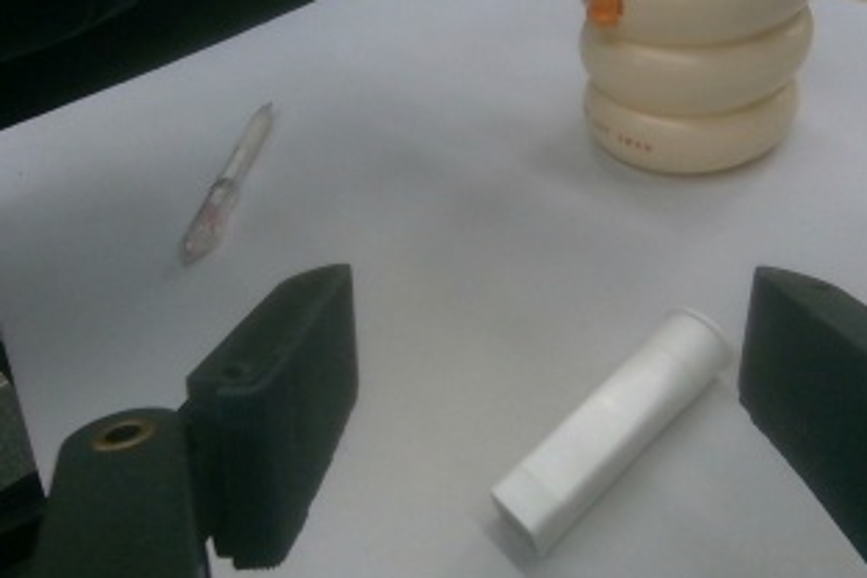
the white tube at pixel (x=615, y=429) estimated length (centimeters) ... 9
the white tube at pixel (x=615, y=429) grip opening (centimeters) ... 2
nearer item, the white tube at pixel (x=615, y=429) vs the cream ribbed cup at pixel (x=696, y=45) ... white tube
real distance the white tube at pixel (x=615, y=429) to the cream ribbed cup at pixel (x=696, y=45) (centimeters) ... 15
